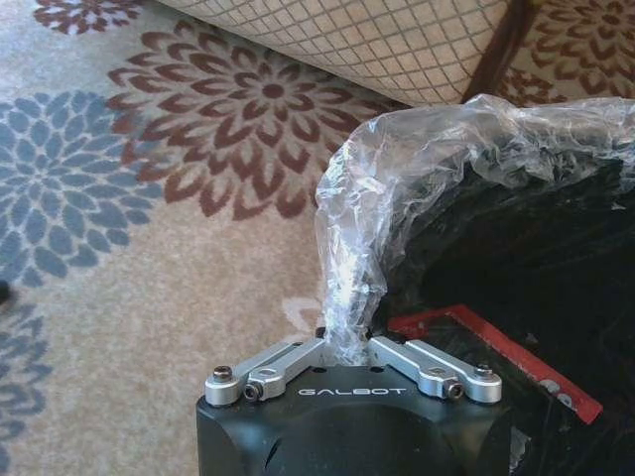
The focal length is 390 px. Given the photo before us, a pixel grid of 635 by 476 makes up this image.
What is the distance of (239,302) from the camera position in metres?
0.514

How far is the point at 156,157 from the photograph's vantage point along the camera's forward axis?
623 millimetres

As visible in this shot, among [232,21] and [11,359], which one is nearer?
[11,359]

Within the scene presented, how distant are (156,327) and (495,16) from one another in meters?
0.579

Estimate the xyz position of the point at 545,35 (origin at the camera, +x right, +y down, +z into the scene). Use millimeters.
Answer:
(504, -465, 865)

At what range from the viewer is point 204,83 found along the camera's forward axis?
2.334 feet

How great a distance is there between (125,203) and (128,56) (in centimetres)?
34.5

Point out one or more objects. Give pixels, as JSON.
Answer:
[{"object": "black bag-lined trash bin", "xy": [516, 228]}]

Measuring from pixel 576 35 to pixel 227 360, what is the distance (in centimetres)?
100.5

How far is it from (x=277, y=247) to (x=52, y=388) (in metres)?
0.317

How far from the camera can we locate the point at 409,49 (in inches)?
21.54

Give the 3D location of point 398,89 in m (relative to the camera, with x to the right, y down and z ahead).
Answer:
(0.122, -0.237, 0.602)

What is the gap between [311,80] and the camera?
0.733m

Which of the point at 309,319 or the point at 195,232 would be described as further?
the point at 195,232

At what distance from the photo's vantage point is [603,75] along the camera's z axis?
0.808 metres

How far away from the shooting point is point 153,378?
46.1 centimetres

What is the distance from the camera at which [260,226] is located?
57.3cm
